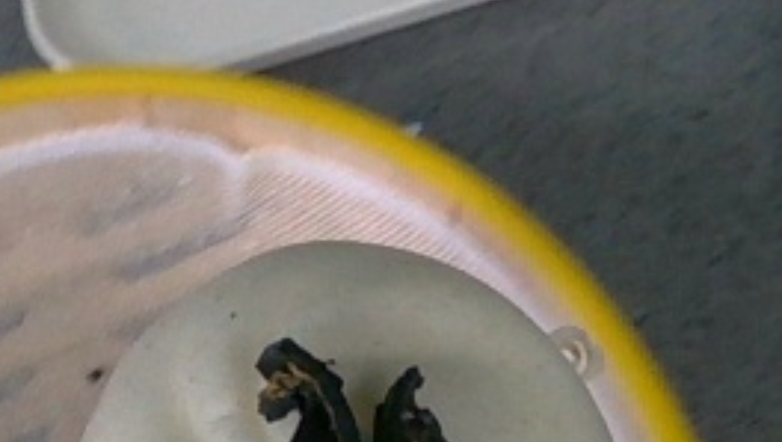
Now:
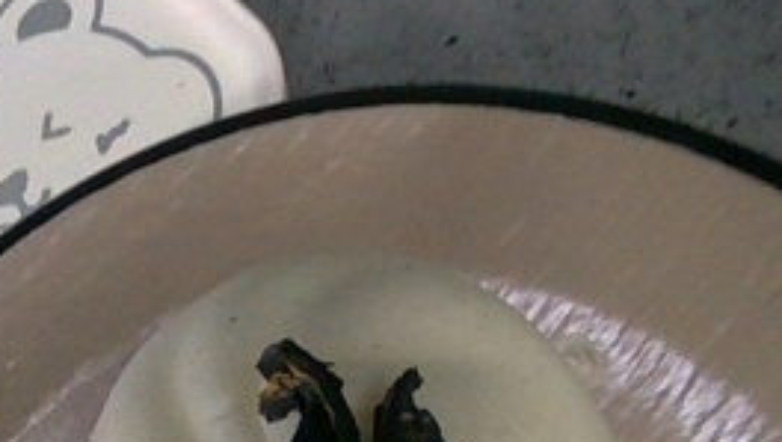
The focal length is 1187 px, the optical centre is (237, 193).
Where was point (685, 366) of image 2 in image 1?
out of view
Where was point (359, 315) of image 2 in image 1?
moved
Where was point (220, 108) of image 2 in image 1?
out of view
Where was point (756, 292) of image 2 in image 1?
out of view
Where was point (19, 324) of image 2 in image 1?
out of view
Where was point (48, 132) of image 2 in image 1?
out of view
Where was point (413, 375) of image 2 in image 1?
on the gripper
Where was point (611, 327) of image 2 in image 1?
out of view
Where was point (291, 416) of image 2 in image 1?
on the gripper
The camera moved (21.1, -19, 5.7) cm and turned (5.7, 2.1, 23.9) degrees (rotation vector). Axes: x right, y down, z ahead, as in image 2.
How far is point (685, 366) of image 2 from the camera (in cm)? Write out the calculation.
Match in image 1: out of view, so can't triangulate
Depth ≈ 17.8 cm
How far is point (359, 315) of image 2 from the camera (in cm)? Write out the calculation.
Match in image 1: it moved, so can't triangulate
Depth ≈ 11.5 cm
